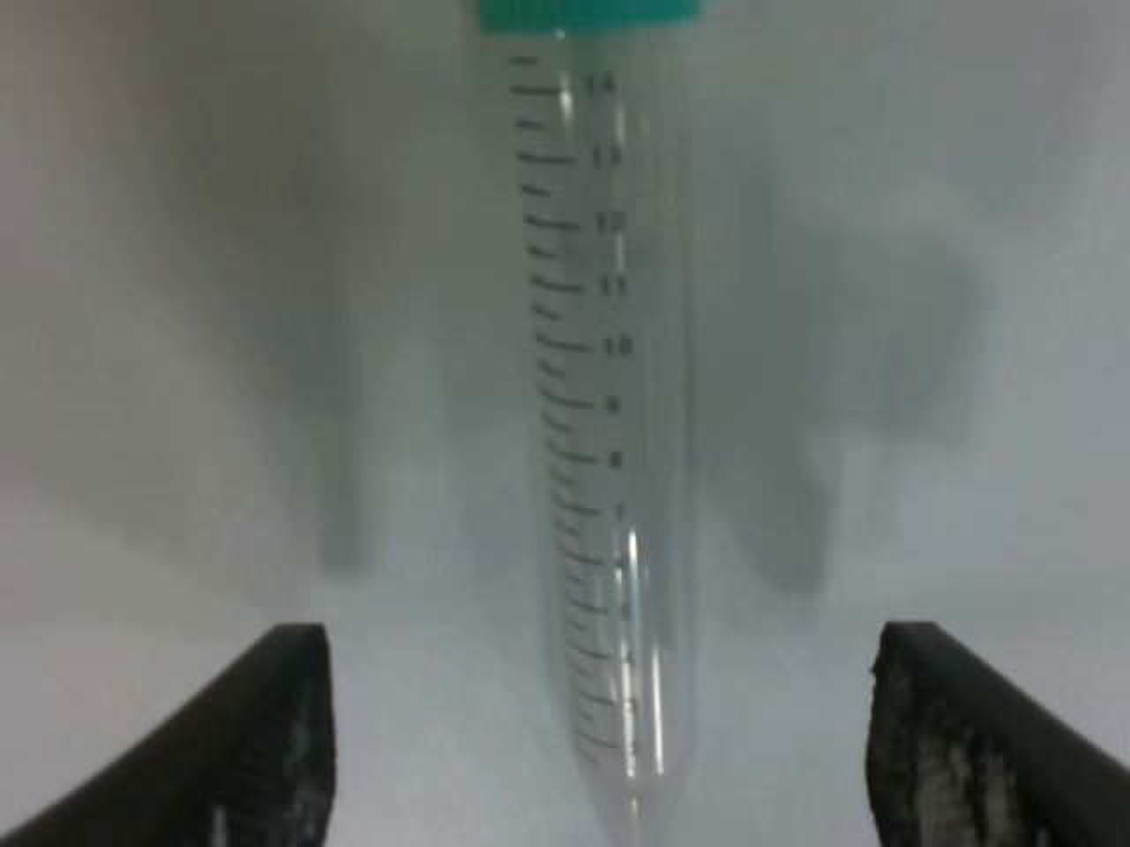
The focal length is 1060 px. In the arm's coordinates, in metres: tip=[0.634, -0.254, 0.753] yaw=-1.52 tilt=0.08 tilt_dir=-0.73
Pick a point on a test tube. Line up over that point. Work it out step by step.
Test tube: pixel (601, 443)
Where the gripper would land: (583, 587)
Offset right in the picture ≈ 0.003 m
Offset up in the picture ≈ 0.021 m
Picture right, in the arm's axes = (cos(yaw), sin(yaw)) = (cos(-1.52), sin(-1.52)) = (0.051, -0.999)
Picture up, in the arm's axes = (-sin(yaw), cos(yaw)) = (0.999, 0.051)
Move = offset right × picture right + offset up × picture up = 0.003 × (0.051, -0.999) + 0.021 × (0.999, 0.051) = (0.021, -0.002) m
New position = tip + move = (0.634, -0.254) + (0.021, -0.002) = (0.655, -0.256) m
Distance to move = √(0.021² + (-0.002)²) = 0.021 m
Already lined up (within 0.02 m)? 0.021 ≥ 0.02, so no
